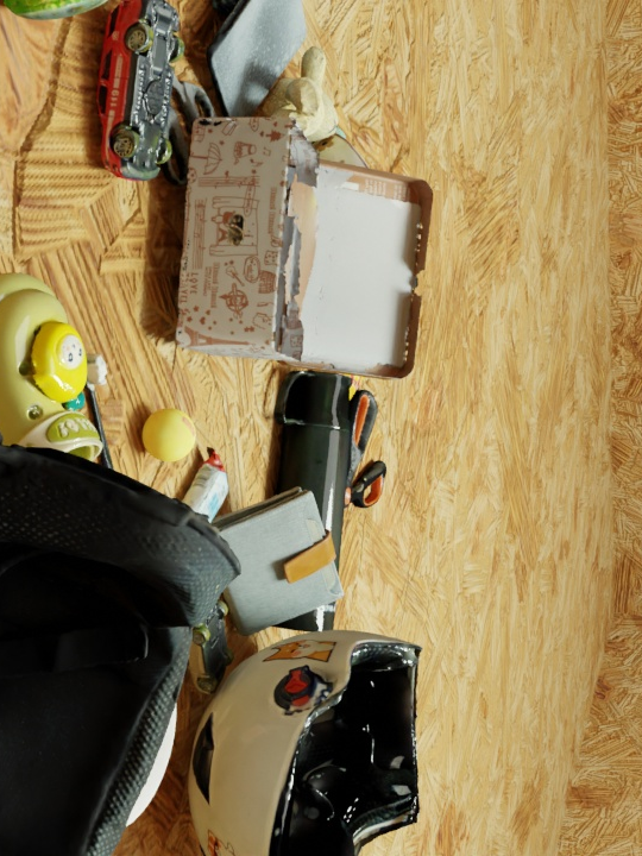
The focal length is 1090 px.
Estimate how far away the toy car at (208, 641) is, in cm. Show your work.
Edge pixels: (217, 602), (216, 688)
Real span across the line of sight ≈ 7.2 cm
Span in the image = √((217 - 216)² + (688 - 602)²) = 86 px
Distance from the camera = focal length · real span / span in the image = 1090 · 7.2 / 86 = 91.3 cm
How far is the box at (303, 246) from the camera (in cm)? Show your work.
Edge pixels: (290, 119), (290, 364)
Real span across the line of sight ≈ 20.0 cm
Span in the image = 364 - 119 = 245 px
Distance from the camera = focal length · real span / span in the image = 1090 · 20.0 / 245 = 89.0 cm
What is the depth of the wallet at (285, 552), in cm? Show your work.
Edge pixels: (253, 505), (295, 618)
Real span across the line of sight ≈ 10.4 cm
Span in the image = √((295 - 253)² + (618 - 505)²) = 121 px
Distance from the camera = focal length · real span / span in the image = 1090 · 10.4 / 121 = 93.7 cm
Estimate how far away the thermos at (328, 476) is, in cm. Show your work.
Edge pixels: (317, 371), (310, 630)
Real span across the line of sight ≈ 24.6 cm
Span in the image = √((317 - 310)² + (630 - 371)²) = 259 px
Distance from the camera = focal length · real span / span in the image = 1090 · 24.6 / 259 = 103.5 cm
